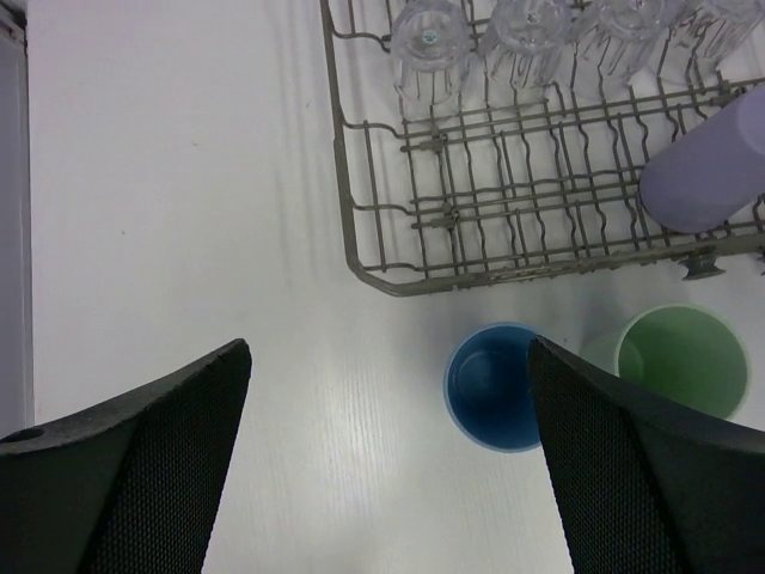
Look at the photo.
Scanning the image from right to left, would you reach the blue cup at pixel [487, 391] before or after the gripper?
before
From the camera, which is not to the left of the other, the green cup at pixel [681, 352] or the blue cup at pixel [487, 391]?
the green cup
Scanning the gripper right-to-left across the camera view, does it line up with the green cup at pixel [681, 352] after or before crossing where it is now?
before
